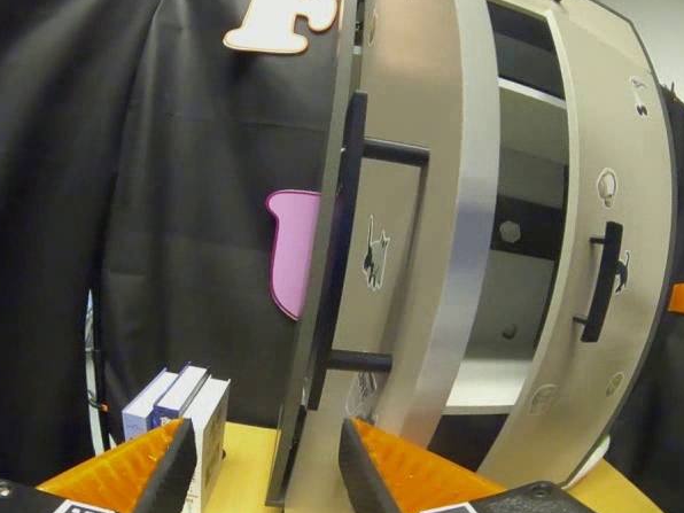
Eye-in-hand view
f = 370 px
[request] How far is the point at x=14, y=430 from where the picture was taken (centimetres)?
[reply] Depth: 30.7 centimetres.
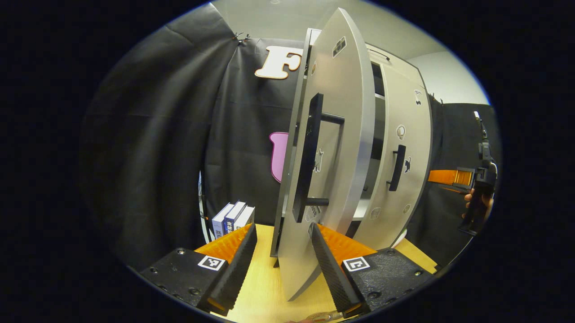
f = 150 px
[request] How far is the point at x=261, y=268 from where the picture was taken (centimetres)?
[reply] Depth: 41.2 centimetres.
